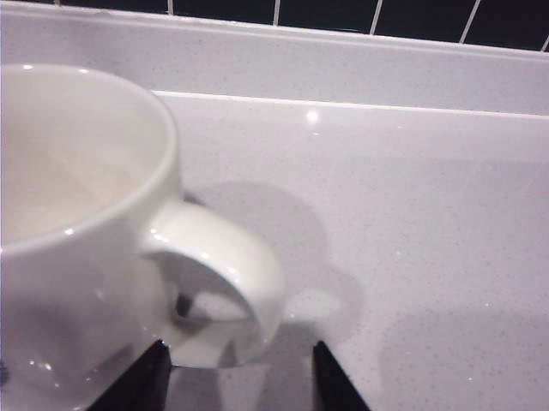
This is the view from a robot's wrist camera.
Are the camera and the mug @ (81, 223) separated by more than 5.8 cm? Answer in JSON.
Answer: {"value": true}
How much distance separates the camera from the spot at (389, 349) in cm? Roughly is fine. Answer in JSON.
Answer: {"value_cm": 17}
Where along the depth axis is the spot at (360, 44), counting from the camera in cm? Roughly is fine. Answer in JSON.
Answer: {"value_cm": 30}
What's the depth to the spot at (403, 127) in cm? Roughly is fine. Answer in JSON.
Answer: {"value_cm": 32}
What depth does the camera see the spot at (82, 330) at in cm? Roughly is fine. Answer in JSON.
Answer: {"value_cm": 10}
